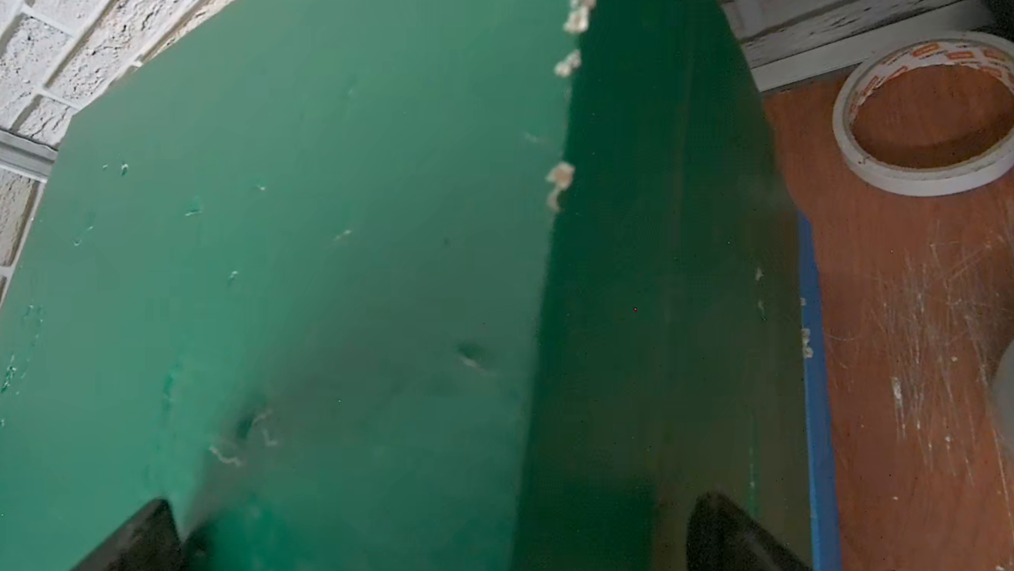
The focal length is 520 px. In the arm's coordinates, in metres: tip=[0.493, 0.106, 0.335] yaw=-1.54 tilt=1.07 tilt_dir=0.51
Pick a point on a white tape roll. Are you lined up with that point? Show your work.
White tape roll: at (975, 51)
Spot straight below the gripper: (447, 532)
Gap right in the picture ≈ 0.155 m
Gap up in the picture ≈ 0.228 m
Picture right, in the arm's axes = (cos(yaw), sin(yaw)) = (cos(-1.54), sin(-1.54)) = (0.031, -1.000)
Picture up, in the arm's axes = (-sin(yaw), cos(yaw)) = (1.000, 0.031)
Move = gap right × picture right + gap up × picture up = 0.155 × (0.031, -1.000) + 0.228 × (1.000, 0.031) = (0.233, -0.148) m
Target = tip + move = (0.493, 0.106) + (0.233, -0.148) = (0.726, -0.042) m
Length of the move = √(0.233² + (-0.148)²) = 0.276 m
Lined up (within 0.02 m)? 0.276 ≥ 0.02, so no
